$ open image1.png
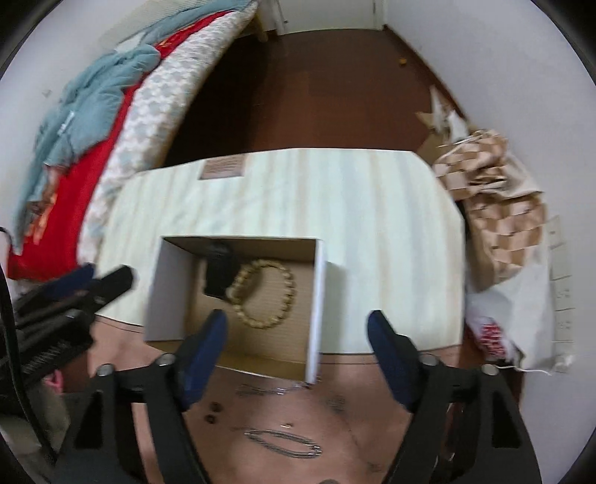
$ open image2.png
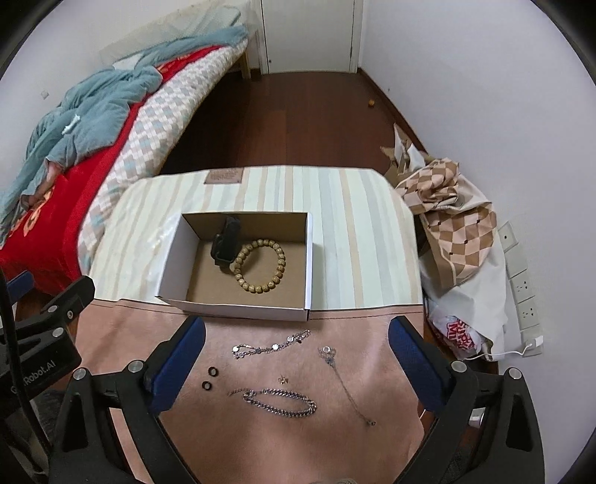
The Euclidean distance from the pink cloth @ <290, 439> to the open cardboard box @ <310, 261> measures 8.9 inches.
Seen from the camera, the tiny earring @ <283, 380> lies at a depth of 9.9 inches.
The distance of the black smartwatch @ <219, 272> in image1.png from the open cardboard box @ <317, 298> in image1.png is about 3.8 inches.
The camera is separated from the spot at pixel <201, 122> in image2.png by 51.4 inches.
